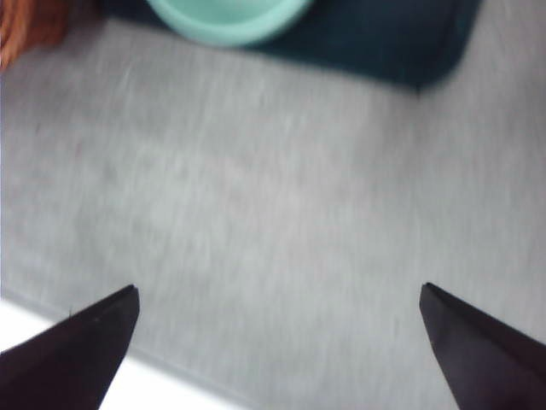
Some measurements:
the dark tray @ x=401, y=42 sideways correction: right by 75 millimetres
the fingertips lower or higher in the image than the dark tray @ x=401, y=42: lower
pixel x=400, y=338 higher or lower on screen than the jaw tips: lower
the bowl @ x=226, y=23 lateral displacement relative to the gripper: left by 32 millimetres
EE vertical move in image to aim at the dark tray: up
